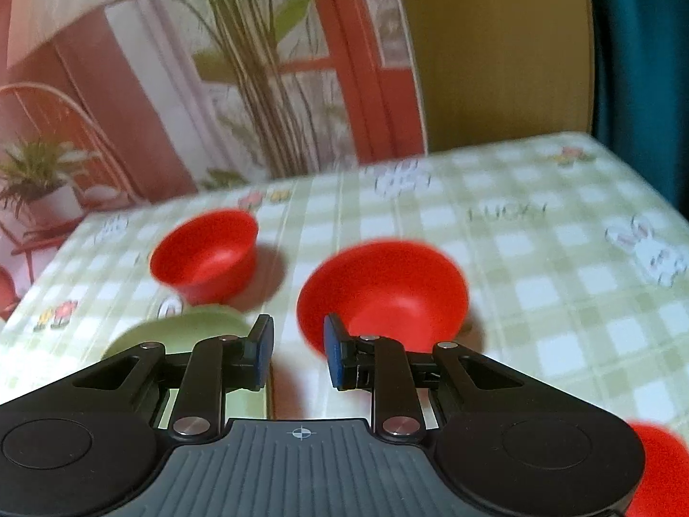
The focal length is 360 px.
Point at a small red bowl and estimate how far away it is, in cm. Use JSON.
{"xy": [206, 258], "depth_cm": 39.5}
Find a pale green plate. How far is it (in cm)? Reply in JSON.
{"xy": [179, 332], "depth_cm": 26.9}
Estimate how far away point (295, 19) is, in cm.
42.0
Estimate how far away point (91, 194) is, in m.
0.643
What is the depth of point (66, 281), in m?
0.476
